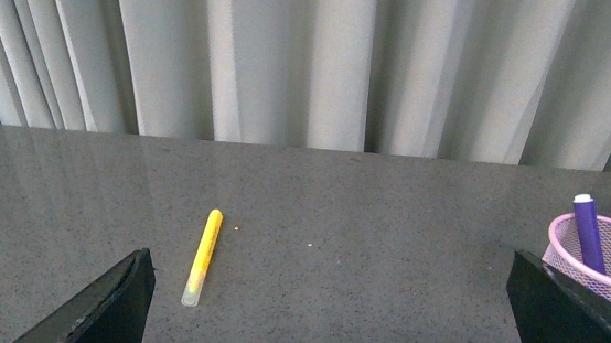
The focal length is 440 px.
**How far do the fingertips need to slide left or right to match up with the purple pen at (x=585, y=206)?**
0.250 meters right.

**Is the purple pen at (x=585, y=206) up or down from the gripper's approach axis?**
Down.

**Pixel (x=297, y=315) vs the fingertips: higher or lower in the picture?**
Lower.

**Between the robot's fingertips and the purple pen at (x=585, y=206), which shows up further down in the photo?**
The robot's fingertips.

